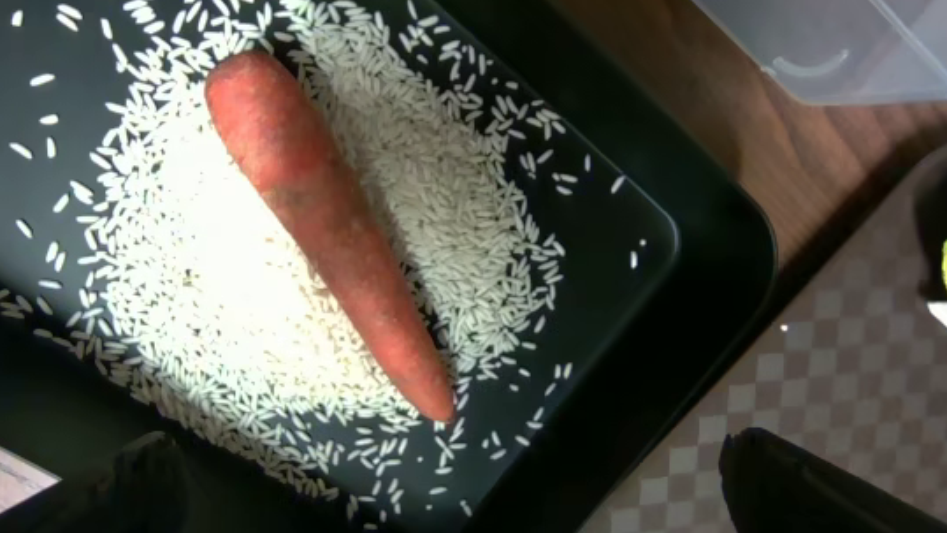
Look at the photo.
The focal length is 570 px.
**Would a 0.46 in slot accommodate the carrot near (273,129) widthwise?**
no

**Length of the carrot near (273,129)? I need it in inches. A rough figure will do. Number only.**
5

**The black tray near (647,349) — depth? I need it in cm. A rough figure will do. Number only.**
21

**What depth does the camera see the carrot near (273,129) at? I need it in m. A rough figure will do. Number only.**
0.16

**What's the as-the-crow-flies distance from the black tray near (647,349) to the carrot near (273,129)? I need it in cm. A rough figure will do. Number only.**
15

